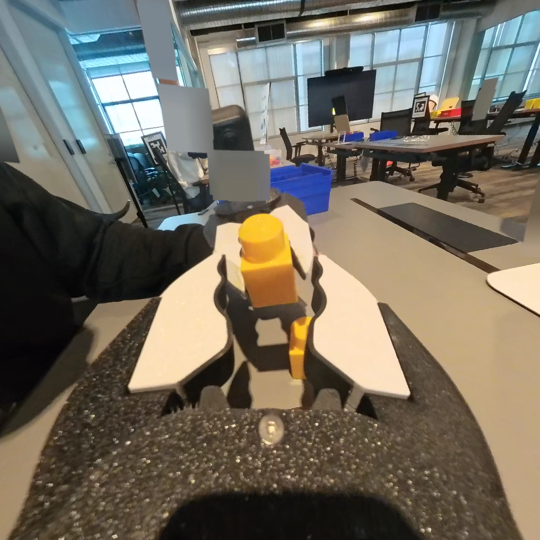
Which one is more in the foreground, the spot at (377, 355) or the spot at (511, 382)?
=> the spot at (377, 355)
what depth is the spot at (200, 468) at
A rough figure will do.
=> 0.04 m
Note to self: check how much farther the spot at (504, 6) is from the camera than the spot at (282, 398). A rough figure will do.
=> 4.56 m
Determine the distance from the spot at (119, 168) to the spot at (282, 398). A rough figure will do.
=> 1.87 m
Which is at less depth: the spot at (108, 296) or the spot at (119, 168)?
=> the spot at (108, 296)
